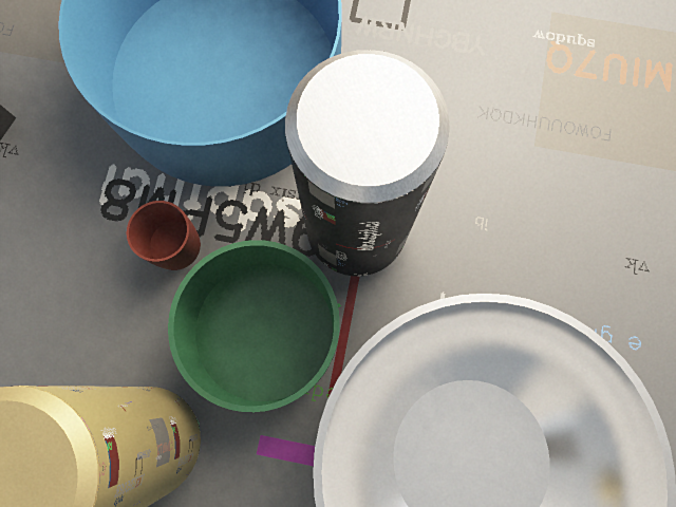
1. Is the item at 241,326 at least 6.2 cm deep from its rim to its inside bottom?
No.
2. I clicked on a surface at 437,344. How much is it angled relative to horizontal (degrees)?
43°.
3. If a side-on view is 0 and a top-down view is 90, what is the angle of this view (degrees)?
77°.
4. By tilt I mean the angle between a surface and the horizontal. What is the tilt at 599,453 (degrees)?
43°.
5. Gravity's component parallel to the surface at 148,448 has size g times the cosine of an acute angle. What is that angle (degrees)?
0°.
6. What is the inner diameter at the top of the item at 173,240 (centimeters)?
2.8 cm.
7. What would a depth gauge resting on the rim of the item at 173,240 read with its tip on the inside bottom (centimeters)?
2.8 cm.
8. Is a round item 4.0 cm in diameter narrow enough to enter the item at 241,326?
Yes.
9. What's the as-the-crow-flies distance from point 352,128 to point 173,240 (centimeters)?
16.0 cm.
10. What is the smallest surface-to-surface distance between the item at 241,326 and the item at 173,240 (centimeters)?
1.3 cm.
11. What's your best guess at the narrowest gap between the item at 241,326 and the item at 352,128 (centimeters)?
0.7 cm.
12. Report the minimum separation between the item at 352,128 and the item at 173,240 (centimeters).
5.5 cm.
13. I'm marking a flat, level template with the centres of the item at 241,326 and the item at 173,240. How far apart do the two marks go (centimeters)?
6.7 cm.
